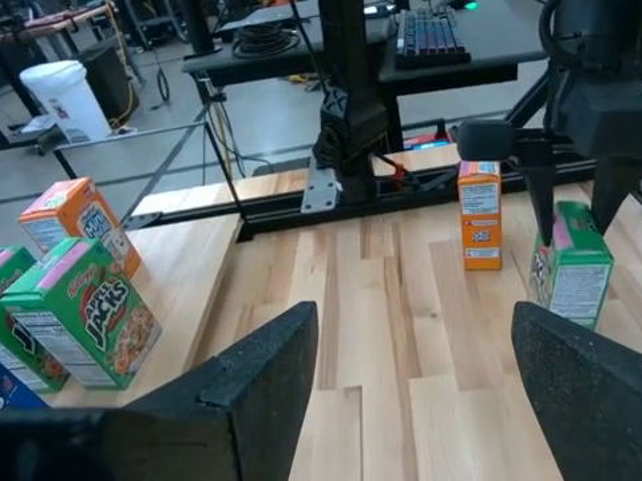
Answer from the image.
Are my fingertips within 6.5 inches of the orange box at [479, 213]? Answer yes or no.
no
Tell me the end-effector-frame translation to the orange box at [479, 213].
right 3.8 inches / down 2.7 inches / forward 13.4 inches
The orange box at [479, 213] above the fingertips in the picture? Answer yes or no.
yes
